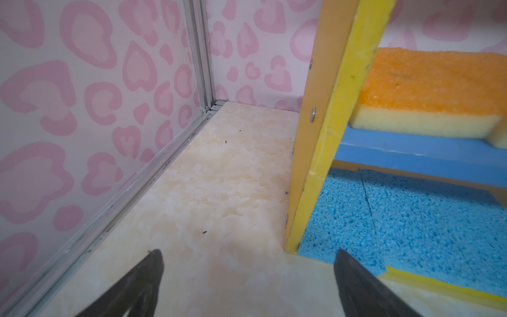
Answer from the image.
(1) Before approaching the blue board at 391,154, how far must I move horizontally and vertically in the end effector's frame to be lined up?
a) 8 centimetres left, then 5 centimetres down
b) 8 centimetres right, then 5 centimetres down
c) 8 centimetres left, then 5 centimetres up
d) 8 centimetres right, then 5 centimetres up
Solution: d) 8 centimetres right, then 5 centimetres up
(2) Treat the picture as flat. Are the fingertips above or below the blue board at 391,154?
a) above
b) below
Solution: b) below
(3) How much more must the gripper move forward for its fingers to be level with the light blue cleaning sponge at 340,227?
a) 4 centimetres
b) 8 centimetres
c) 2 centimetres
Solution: b) 8 centimetres
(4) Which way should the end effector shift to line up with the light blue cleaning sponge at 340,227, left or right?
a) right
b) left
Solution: a) right
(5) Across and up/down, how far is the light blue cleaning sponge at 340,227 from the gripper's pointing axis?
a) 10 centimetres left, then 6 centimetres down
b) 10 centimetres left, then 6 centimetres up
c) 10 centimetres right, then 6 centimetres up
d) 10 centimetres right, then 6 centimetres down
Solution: d) 10 centimetres right, then 6 centimetres down
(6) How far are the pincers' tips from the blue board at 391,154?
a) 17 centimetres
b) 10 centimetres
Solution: b) 10 centimetres
